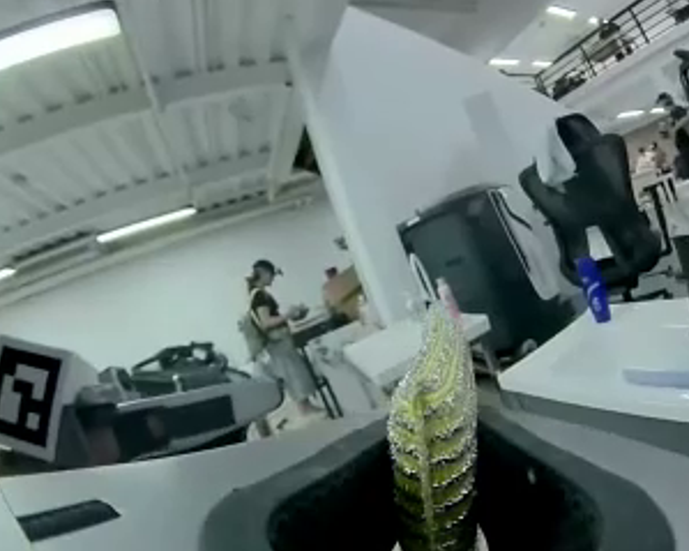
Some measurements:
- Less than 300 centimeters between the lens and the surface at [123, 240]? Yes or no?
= no
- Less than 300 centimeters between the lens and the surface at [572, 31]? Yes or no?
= no
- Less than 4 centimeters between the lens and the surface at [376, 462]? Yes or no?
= no
